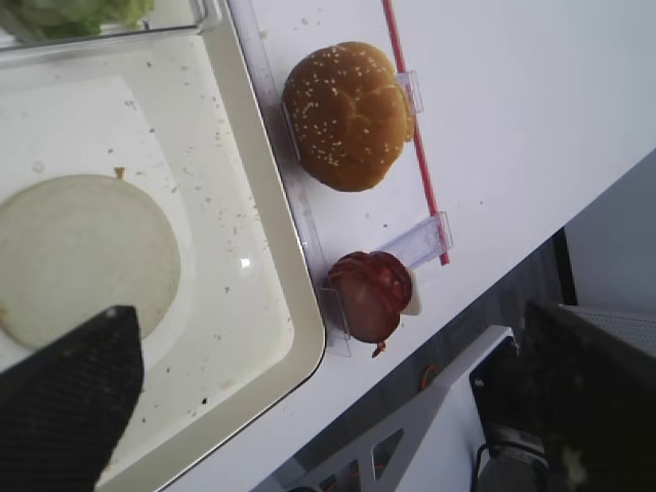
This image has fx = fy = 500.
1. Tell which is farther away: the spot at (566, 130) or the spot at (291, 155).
spot at (566, 130)
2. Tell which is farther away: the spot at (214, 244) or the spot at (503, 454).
spot at (503, 454)
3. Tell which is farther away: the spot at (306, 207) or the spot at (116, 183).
spot at (306, 207)
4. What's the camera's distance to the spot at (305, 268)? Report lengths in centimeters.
34.0
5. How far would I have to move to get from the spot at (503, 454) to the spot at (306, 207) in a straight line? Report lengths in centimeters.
32.9
